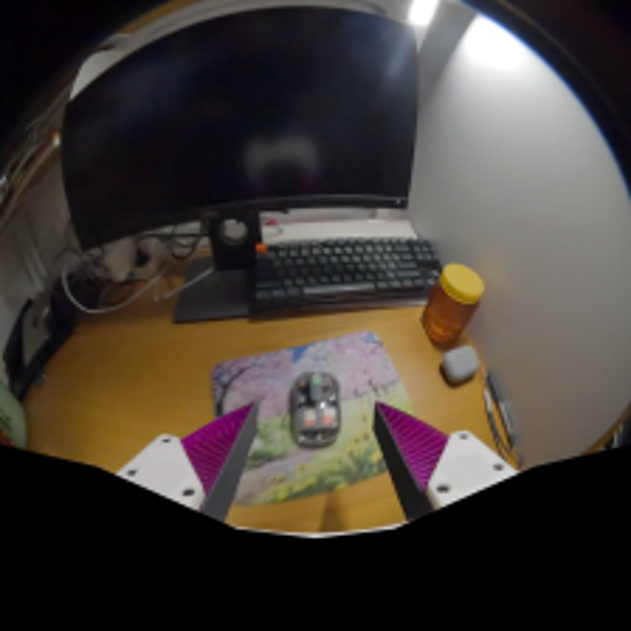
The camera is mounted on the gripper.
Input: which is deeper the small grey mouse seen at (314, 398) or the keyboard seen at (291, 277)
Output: the keyboard
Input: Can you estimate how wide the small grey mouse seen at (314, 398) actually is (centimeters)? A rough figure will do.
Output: 6 centimeters
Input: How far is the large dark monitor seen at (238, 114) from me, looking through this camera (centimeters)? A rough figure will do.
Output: 20 centimeters
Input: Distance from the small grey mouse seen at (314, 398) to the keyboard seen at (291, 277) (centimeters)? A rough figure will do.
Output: 20 centimeters
